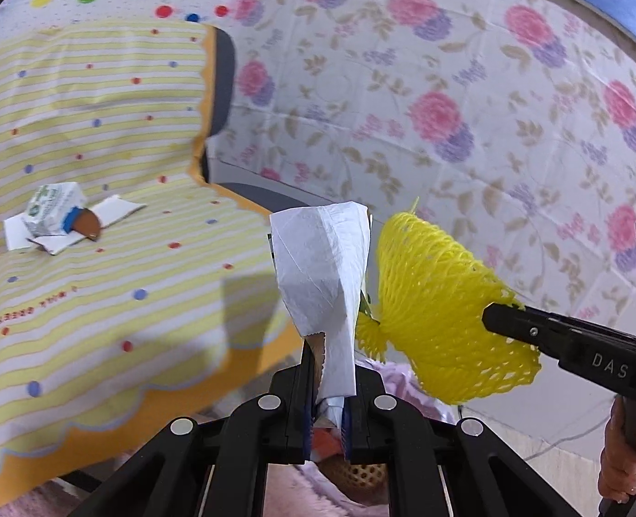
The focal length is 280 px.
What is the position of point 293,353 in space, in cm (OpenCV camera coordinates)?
(-2.5, 9.3, 26.6)

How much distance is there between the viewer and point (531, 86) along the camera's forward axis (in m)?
0.350

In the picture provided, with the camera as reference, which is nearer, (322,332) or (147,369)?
(322,332)

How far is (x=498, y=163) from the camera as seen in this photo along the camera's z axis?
0.448 metres

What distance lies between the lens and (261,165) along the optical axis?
2.435 feet

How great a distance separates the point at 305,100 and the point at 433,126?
0.307 metres

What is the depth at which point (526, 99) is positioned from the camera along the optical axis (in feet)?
1.205

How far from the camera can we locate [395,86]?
49.8cm

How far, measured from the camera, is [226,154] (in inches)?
31.11

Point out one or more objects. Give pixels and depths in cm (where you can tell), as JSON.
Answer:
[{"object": "small milk carton", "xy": [53, 209]}, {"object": "white paper wrapper", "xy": [322, 280], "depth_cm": 9.4}, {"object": "yellow striped cloth", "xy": [92, 286], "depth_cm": 20.5}]

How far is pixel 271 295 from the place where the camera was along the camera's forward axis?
0.270 metres

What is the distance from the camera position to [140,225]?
0.325m

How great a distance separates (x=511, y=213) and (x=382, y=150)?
0.300 meters

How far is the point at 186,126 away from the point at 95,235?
26.1 centimetres

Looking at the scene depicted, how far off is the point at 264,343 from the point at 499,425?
30.39 inches

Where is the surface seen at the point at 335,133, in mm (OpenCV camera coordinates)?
(40, -288, 606)

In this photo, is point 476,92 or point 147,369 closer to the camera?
point 147,369

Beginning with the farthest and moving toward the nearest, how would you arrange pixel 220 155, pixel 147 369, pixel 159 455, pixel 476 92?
pixel 220 155
pixel 476 92
pixel 147 369
pixel 159 455
